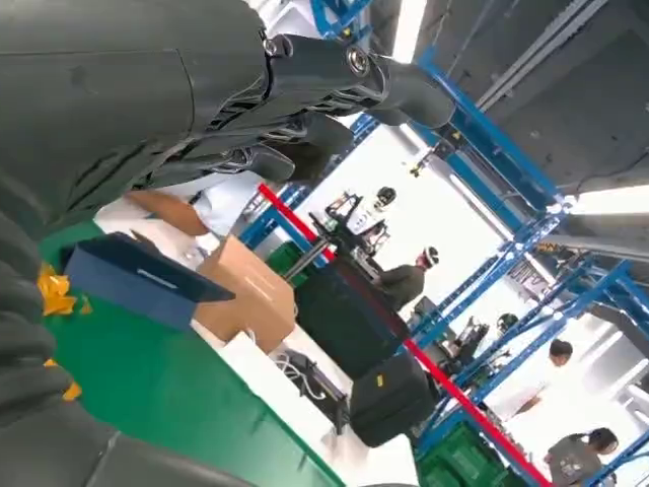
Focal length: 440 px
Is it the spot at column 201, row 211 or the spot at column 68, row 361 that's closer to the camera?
The spot at column 68, row 361
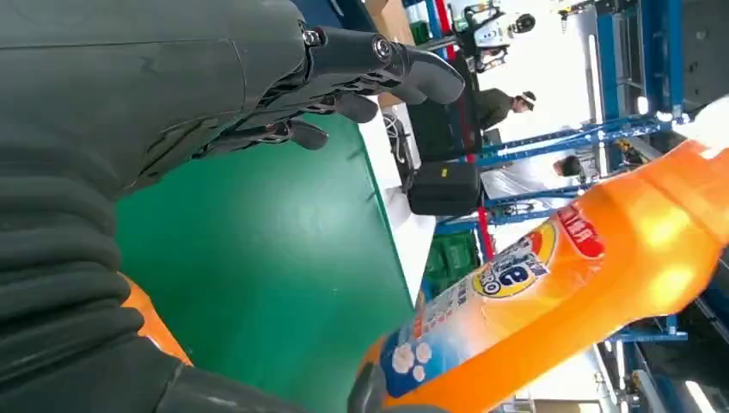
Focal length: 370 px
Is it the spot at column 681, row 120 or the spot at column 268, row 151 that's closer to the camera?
The spot at column 268, row 151
